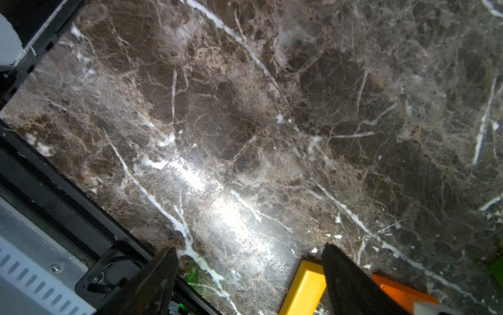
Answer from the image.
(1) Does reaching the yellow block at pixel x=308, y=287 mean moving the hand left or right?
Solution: Right
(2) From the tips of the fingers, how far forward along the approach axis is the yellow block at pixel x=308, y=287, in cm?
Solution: 4.7 cm
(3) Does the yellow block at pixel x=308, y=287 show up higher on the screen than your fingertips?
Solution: No
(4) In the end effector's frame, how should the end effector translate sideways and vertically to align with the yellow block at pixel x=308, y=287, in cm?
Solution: 6.6 cm right, then 11.9 cm down
